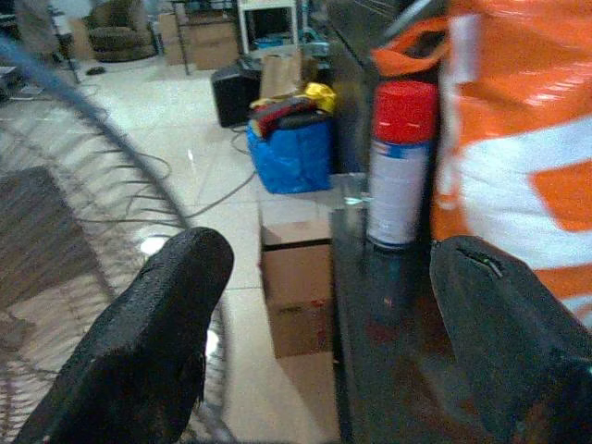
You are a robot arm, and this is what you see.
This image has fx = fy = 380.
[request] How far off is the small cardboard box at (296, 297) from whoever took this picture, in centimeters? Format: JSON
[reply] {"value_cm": 88.9}
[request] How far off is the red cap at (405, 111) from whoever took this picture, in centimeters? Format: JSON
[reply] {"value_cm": 36.2}
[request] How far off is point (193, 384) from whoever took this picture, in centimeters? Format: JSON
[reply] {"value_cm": 7.4}
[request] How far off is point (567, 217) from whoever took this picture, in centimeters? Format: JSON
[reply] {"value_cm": 28.9}
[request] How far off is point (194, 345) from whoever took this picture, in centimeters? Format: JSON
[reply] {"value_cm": 7.5}
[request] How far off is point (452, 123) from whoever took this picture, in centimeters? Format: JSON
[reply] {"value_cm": 33.0}
